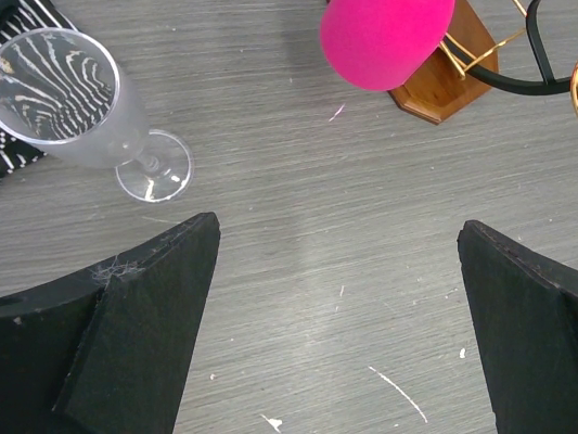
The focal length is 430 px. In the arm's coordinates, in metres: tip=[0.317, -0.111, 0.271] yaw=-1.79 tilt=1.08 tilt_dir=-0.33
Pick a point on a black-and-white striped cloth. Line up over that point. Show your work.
Black-and-white striped cloth: at (34, 11)
Spot straight below the gripper: (283, 243)
Offset right in the picture ≈ -0.225 m
Offset up in the picture ≈ 0.194 m
Picture right, in the arm's axes = (cos(yaw), sin(yaw)) = (cos(-1.79), sin(-1.79)) = (-0.217, -0.976)
Picture up, in the arm's axes = (-sin(yaw), cos(yaw)) = (0.976, -0.217)
Move = offset right × picture right + offset up × picture up = -0.225 × (-0.217, -0.976) + 0.194 × (0.976, -0.217) = (0.238, 0.178) m
Target = tip + move = (0.317, -0.111) + (0.238, 0.178) = (0.555, 0.067) m
Length of the move = √(0.238² + 0.178²) = 0.297 m
Lined up before moving (within 0.02 m)? 0.297 ≥ 0.02, so no
